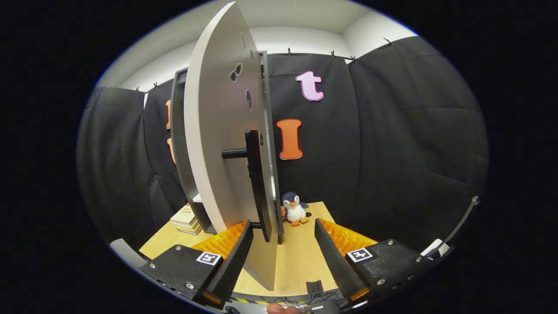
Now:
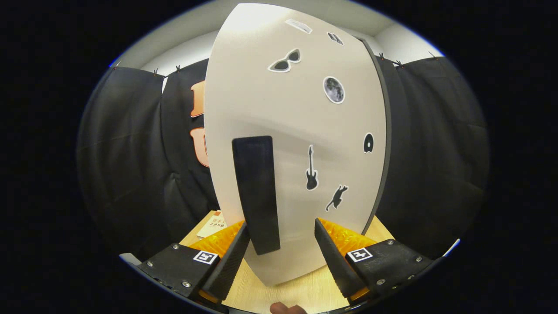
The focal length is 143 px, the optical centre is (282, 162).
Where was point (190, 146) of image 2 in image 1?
[168, 152]
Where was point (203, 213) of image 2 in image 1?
[180, 206]
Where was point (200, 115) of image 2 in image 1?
[171, 127]
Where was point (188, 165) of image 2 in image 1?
[167, 168]
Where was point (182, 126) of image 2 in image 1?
[161, 136]
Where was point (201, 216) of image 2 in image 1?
[178, 208]
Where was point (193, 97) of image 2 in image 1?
[167, 111]
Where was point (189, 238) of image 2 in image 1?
[168, 225]
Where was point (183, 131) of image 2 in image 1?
[162, 140]
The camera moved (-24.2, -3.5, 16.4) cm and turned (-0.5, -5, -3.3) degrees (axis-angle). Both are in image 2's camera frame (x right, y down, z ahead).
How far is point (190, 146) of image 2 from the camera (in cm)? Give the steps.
Same point in image 1: (168, 152)
Lens distortion: too large to triangulate
Depth ≈ 79.4 cm
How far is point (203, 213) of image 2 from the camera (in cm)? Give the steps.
Same point in image 1: (180, 206)
Lens distortion: too large to triangulate
Depth ≈ 89.3 cm
